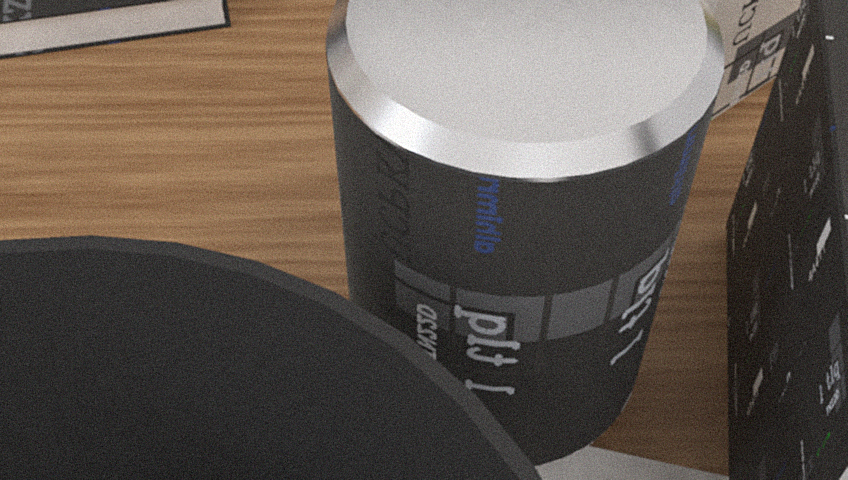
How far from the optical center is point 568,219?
18.0 centimetres

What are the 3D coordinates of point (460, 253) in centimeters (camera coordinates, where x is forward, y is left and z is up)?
(18.9, -0.7, -0.2)

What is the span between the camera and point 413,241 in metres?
0.193

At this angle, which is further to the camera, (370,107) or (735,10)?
(735,10)

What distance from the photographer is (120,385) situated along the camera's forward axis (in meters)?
0.206

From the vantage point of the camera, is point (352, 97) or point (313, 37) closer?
point (352, 97)

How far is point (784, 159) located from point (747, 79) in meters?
0.103

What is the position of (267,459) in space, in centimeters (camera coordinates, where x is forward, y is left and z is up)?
(22.0, 3.3, -4.6)

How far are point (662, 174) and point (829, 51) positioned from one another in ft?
0.196

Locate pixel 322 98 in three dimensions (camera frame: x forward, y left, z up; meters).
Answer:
(0.342, 0.033, 0.046)

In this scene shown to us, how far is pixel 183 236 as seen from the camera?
30.4 centimetres

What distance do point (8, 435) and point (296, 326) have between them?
0.251ft

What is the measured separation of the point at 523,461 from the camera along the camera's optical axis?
5.91 inches

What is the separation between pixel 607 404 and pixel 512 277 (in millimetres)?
66

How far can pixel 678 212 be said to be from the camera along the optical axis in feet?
0.664

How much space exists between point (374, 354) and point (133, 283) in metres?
0.046

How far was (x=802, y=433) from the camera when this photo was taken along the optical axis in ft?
0.629

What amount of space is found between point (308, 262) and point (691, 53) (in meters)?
0.144

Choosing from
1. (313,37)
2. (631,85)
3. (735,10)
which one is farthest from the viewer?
(313,37)

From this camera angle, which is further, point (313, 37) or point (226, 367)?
point (313, 37)

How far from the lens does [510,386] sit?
220mm

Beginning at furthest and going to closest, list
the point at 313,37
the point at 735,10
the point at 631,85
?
the point at 313,37 → the point at 735,10 → the point at 631,85

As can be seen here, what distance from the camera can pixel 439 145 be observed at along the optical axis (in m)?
0.173
